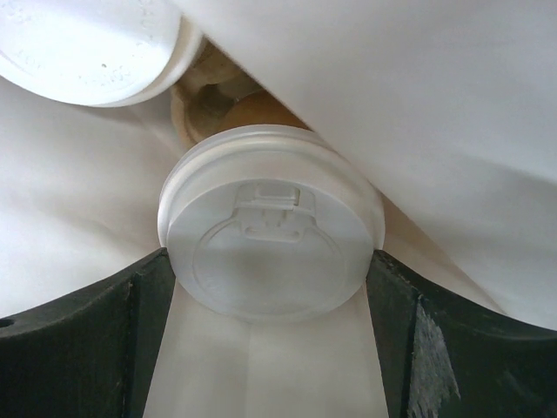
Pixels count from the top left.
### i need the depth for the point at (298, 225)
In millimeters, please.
Around 131 millimeters

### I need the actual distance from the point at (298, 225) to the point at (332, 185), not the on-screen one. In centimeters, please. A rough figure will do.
Around 2 centimeters

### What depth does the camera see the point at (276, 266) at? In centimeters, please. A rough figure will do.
Around 14 centimeters

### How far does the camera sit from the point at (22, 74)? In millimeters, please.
Around 119 millimeters

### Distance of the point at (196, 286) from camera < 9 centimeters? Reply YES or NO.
NO

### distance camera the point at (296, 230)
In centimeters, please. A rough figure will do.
Around 13 centimeters

